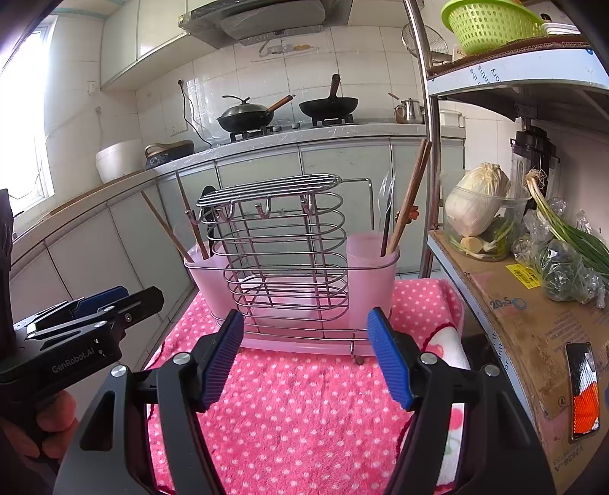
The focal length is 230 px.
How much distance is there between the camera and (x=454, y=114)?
30.95 inches

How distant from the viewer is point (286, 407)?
0.254 meters

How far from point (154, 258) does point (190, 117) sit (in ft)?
3.526

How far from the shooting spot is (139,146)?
1052 mm

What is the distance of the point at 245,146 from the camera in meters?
0.942

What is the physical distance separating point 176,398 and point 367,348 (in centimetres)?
27.5

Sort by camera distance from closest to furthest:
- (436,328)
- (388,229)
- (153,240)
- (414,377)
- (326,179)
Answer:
1. (414,377)
2. (326,179)
3. (388,229)
4. (436,328)
5. (153,240)

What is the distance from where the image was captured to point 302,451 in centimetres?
19.8

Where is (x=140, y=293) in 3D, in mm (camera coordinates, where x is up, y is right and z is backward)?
(-30, -117, -134)

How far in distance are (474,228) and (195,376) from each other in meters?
0.512

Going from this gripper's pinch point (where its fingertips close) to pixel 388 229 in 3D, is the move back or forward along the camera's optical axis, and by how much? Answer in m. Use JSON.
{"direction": "forward", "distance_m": 0.127}

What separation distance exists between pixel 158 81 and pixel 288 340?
2.055 metres

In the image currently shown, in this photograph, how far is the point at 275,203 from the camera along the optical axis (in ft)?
3.526

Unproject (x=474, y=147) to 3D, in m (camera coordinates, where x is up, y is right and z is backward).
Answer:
(0.461, 0.750, -0.761)

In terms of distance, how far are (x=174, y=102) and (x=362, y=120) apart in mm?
1391

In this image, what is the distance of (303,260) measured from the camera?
1.223m

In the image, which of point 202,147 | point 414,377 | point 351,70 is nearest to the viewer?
point 414,377

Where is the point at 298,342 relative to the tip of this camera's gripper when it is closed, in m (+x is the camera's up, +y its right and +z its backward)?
(-0.091, -0.011, -0.182)

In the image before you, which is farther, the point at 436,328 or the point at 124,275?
the point at 124,275

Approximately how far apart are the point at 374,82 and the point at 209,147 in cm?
121.3

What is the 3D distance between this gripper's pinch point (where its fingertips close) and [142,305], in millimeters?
115

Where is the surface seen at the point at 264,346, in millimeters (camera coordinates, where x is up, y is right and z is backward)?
(-139, -60, -319)

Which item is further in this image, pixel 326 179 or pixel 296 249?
pixel 296 249

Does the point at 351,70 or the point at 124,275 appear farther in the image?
the point at 351,70

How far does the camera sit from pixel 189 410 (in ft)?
0.168

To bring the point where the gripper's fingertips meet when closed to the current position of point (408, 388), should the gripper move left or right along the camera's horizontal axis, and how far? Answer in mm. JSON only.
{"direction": "right", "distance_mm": 34}

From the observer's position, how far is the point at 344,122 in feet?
3.546
